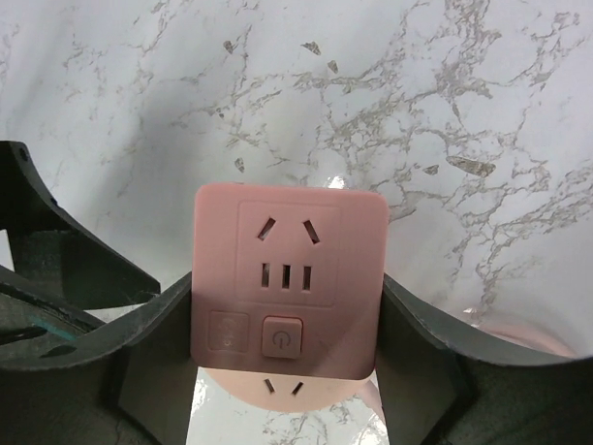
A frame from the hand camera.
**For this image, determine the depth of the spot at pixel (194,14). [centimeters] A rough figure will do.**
28 centimeters.

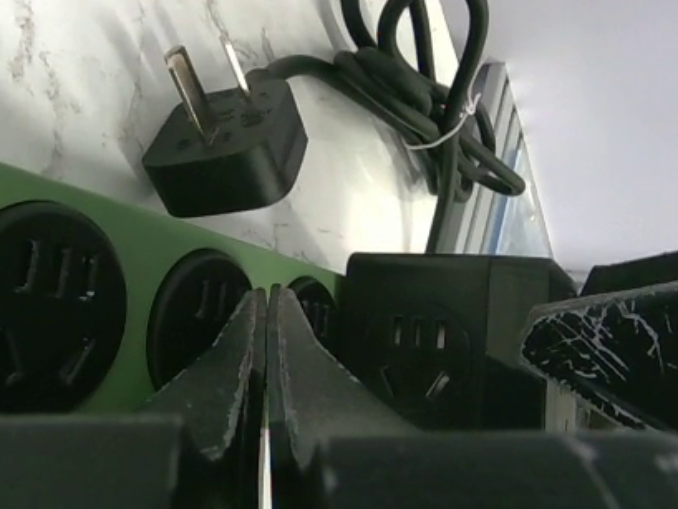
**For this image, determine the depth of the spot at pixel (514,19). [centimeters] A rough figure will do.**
44 centimeters.

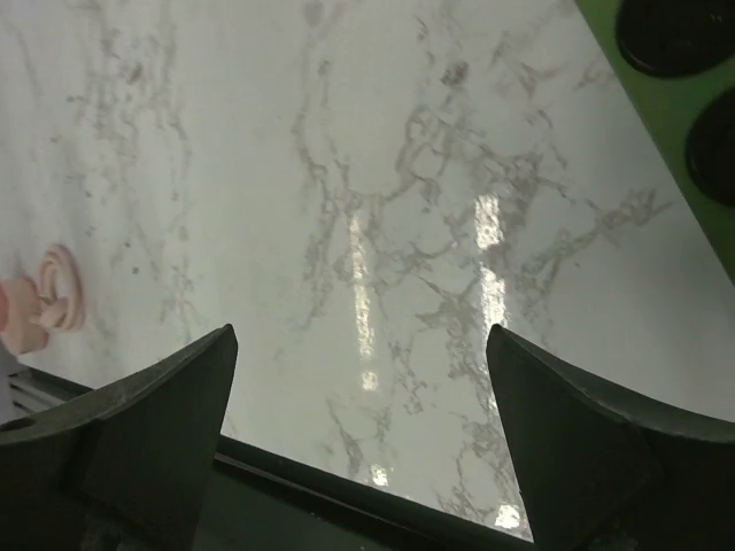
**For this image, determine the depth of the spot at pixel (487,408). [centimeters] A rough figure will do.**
22 centimeters.

